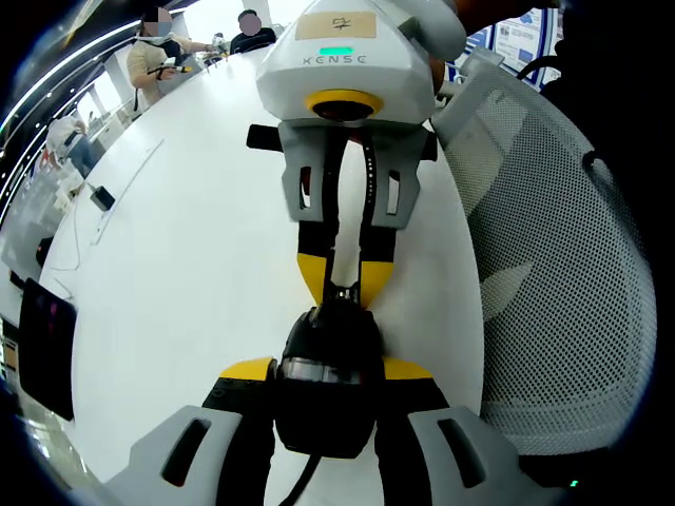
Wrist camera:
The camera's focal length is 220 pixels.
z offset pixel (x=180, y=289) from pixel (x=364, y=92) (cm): 13.4
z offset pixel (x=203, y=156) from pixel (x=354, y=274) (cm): 11.3
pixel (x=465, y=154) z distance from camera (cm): 24.9
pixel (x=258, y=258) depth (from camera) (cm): 20.4
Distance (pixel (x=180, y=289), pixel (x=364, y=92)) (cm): 23.3
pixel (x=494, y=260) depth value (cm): 19.2
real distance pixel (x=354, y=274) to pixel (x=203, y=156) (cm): 32.0
